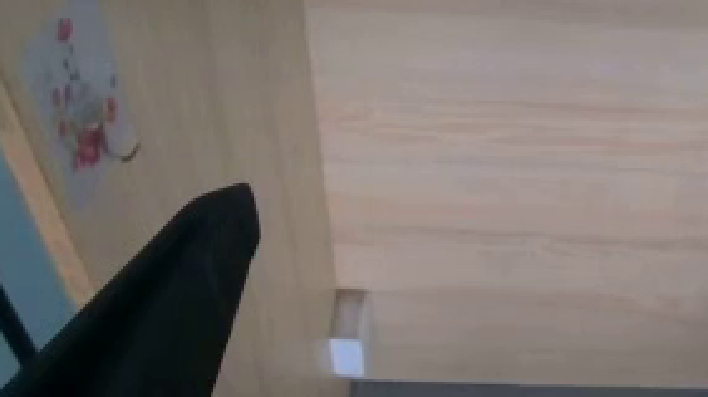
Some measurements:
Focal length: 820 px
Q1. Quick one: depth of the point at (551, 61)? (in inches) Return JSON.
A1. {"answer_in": 32.5}

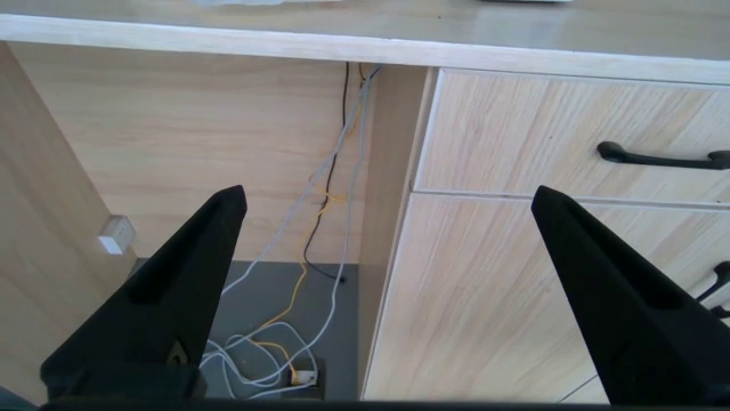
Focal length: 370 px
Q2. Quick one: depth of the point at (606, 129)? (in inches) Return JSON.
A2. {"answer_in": 13.1}

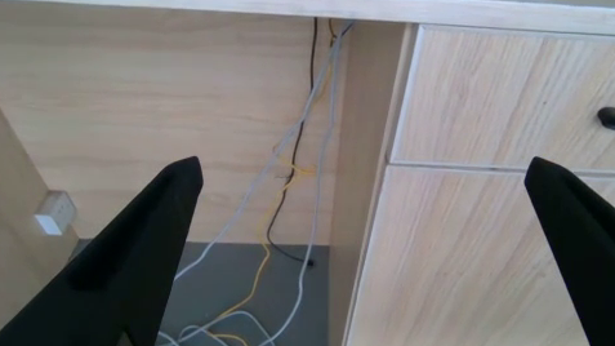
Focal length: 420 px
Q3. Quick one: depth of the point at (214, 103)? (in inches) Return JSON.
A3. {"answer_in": 36.8}

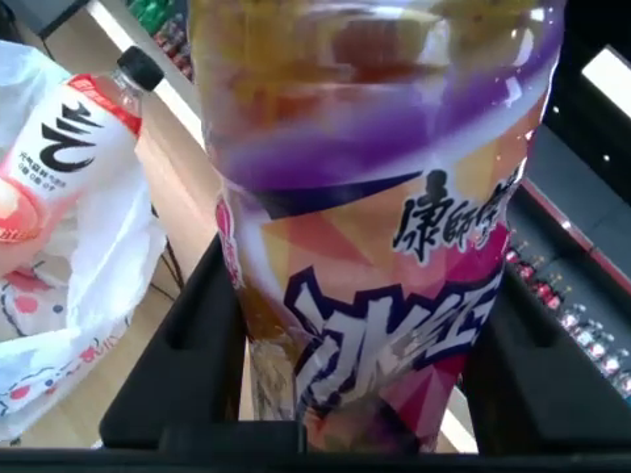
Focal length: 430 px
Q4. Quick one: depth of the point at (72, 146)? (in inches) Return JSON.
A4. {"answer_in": 12.0}

